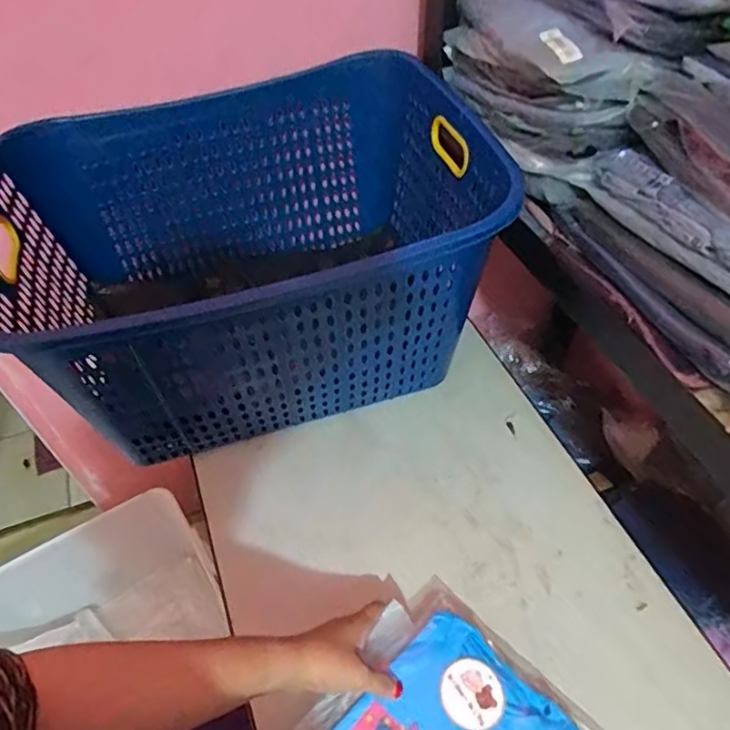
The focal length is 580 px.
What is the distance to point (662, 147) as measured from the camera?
0.575 meters

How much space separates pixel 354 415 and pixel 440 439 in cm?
11.6

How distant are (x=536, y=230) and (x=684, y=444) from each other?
61.5 centimetres

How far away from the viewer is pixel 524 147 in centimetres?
67.7

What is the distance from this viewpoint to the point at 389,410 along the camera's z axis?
777mm

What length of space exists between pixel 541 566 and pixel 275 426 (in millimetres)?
354

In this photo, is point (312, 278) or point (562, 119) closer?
point (312, 278)

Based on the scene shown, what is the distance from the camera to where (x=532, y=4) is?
0.620 metres

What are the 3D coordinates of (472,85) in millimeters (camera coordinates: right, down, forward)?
(134, -353, 746)

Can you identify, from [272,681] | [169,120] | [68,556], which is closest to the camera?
[272,681]

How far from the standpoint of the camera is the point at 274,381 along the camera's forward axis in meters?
0.643

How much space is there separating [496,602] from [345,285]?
0.379 m

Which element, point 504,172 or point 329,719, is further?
point 504,172

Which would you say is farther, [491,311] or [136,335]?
[491,311]

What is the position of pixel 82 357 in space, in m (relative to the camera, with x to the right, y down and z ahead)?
(-0.255, -0.007, 0.508)

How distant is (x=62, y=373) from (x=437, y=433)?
44.9 centimetres

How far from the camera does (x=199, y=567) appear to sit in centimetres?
135.6

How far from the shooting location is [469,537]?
26.64 inches

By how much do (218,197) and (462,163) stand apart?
1.259ft

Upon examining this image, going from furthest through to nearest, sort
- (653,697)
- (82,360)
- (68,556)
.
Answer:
(68,556) → (653,697) → (82,360)

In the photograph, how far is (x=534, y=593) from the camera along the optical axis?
25.07 inches

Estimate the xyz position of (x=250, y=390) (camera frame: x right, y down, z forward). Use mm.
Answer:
(-128, 28, 640)

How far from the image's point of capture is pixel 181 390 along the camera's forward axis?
601 millimetres
